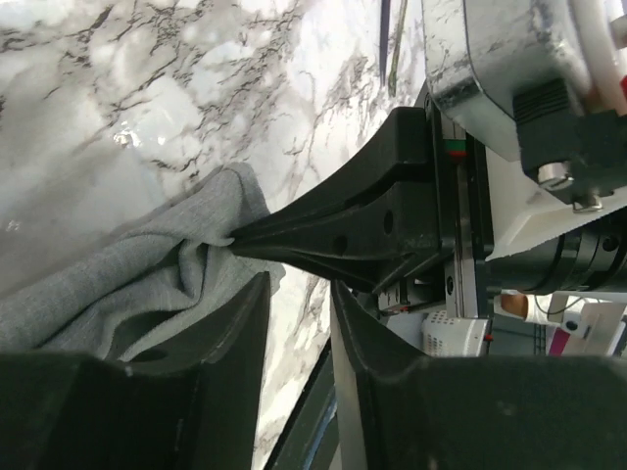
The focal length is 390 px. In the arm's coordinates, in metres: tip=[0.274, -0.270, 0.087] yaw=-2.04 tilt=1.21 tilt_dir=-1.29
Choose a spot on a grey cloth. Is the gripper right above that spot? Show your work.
Grey cloth: pixel (119, 303)
Spot straight below the gripper: (200, 272)
Offset right in the picture ≈ -0.038 m
Offset up in the picture ≈ -0.002 m
Picture right, in the arm's axes = (cos(yaw), sin(yaw)) = (cos(-2.04), sin(-2.04)) = (-0.452, -0.892)
Picture up, in the arm's axes = (-sin(yaw), cos(yaw)) = (0.892, -0.452)
Move = offset right × picture right + offset up × picture up = -0.038 × (-0.452, -0.892) + (-0.002) × (0.892, -0.452) = (0.015, 0.035) m
Goal = tip + move = (0.274, -0.270) + (0.015, 0.035) = (0.289, -0.235) m
Length of the move = √(0.015² + 0.035²) = 0.038 m
Lined up (within 0.02 m)? 0.038 ≥ 0.02, so no
